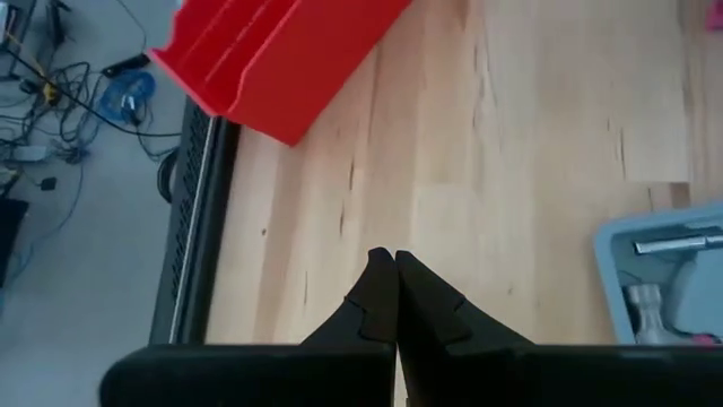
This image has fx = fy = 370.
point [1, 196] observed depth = 1865 mm
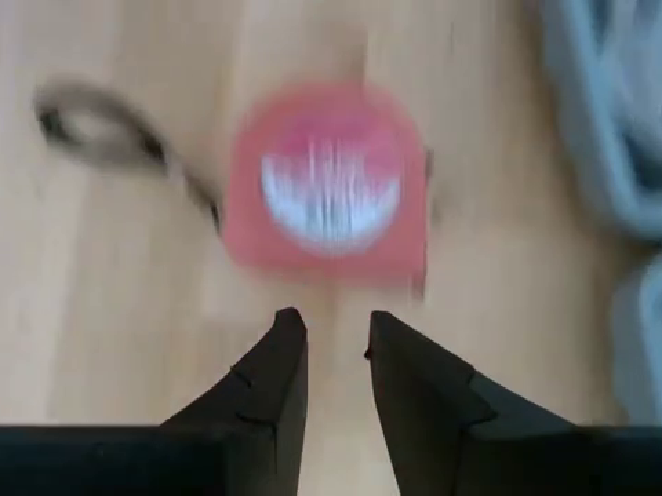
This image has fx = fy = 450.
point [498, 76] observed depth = 159 mm
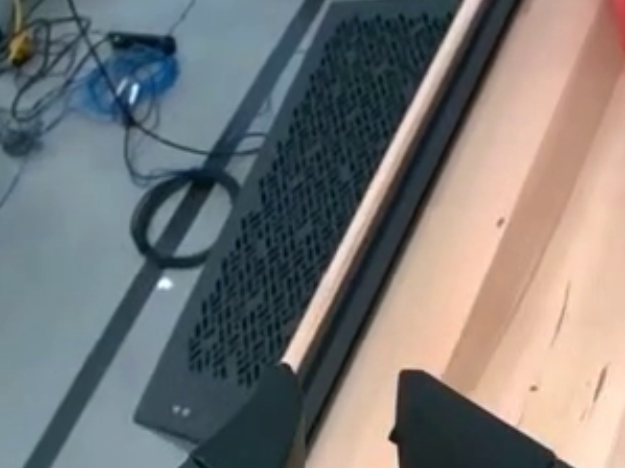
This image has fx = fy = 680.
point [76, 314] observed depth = 1616 mm
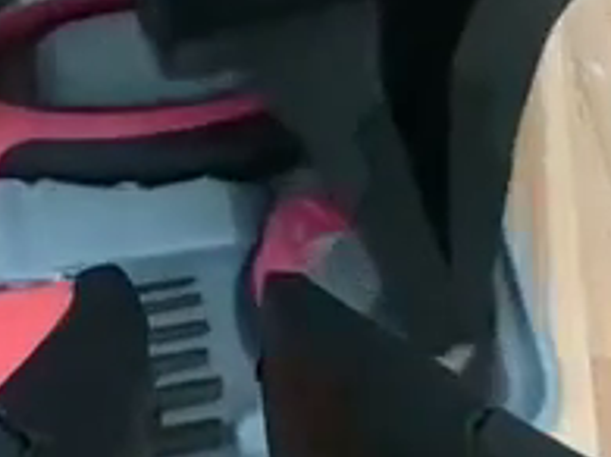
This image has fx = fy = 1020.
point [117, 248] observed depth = 179 mm
